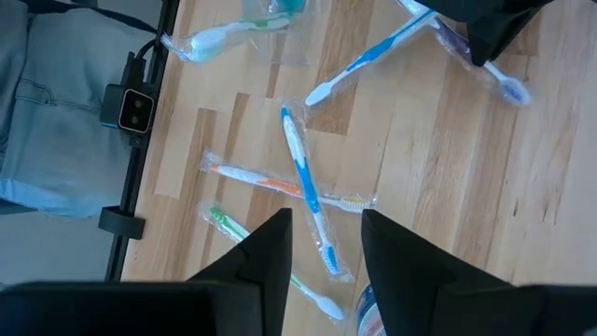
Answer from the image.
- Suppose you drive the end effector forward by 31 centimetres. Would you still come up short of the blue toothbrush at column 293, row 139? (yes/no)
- No
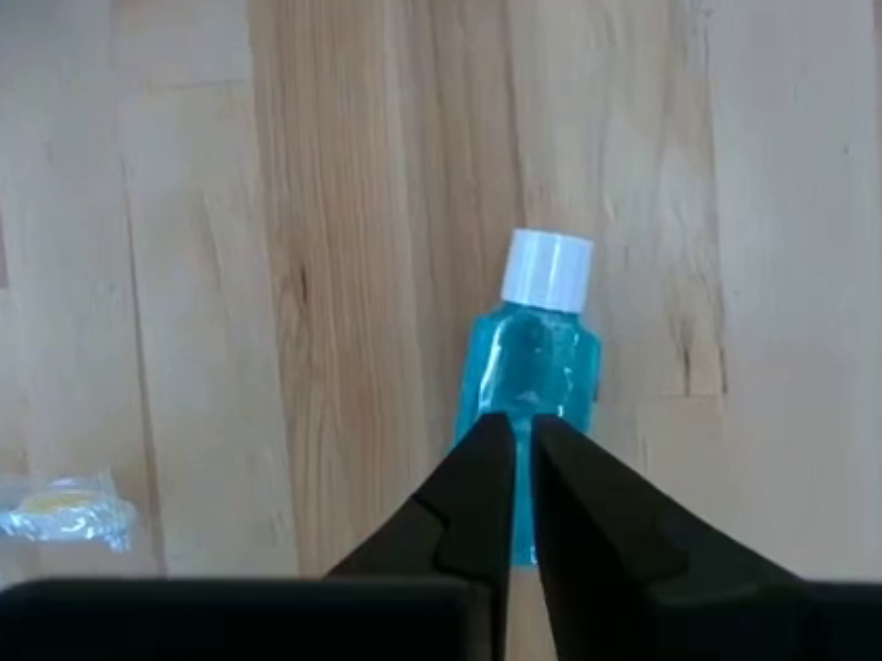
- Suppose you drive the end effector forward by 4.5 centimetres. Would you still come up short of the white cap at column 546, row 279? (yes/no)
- Yes
